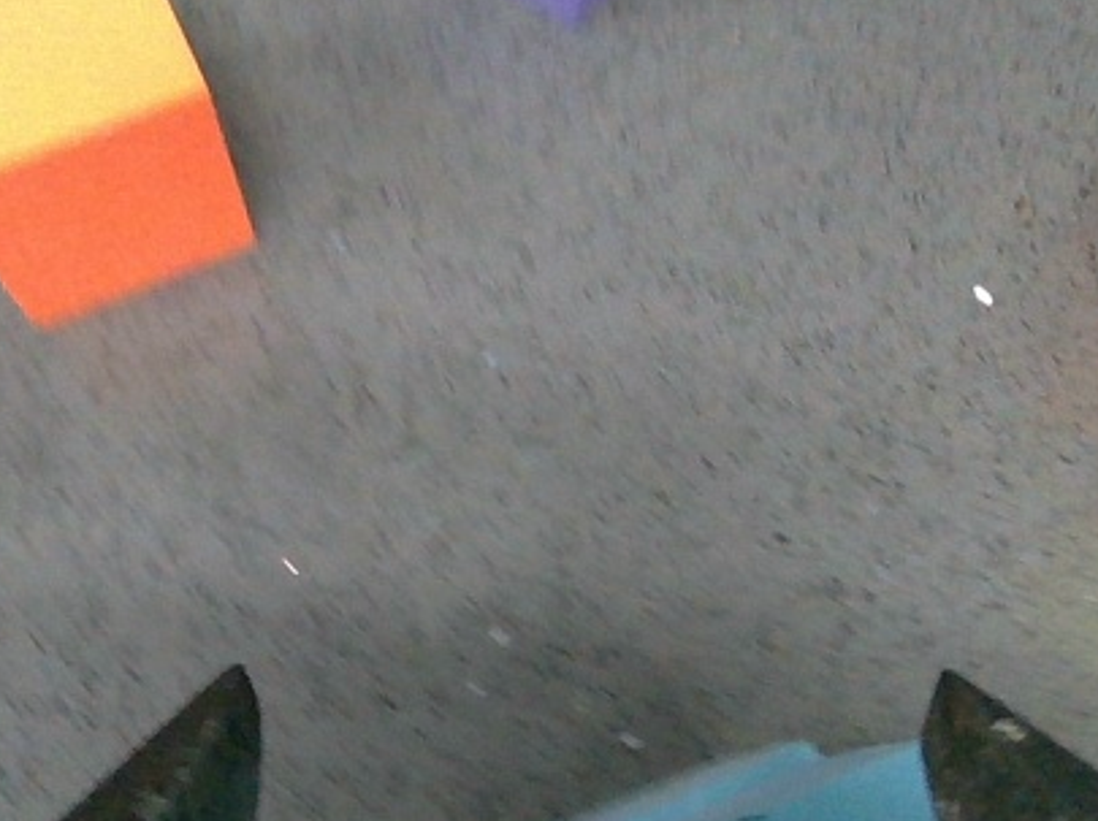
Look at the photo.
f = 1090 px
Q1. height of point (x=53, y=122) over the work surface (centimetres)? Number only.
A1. 6.7

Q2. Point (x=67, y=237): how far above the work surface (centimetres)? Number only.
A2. 3.7

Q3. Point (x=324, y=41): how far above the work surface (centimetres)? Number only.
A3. 0.0

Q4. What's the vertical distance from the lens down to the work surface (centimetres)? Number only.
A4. 25.3

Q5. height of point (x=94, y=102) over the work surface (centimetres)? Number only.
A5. 6.8

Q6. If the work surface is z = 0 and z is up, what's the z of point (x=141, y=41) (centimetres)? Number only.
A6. 6.8

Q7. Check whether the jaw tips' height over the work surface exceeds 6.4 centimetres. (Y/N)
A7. Y

